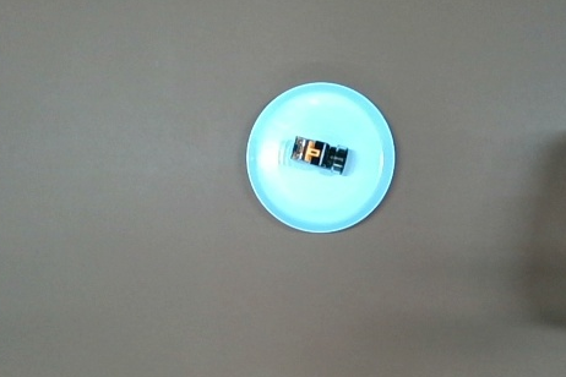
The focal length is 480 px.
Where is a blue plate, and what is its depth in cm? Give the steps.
Location: (313, 198)
Endpoints: (320, 83), (320, 231)
Size in pixels = 231 - 83 = 148 px
Physical size ~ 18.4 cm
Distance from the camera = focal length * physical size / size in pixels = 480 * 18.4 / 148 = 59.7 cm
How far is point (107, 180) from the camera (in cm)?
62.3
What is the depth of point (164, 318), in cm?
64.4
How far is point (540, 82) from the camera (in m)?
0.590
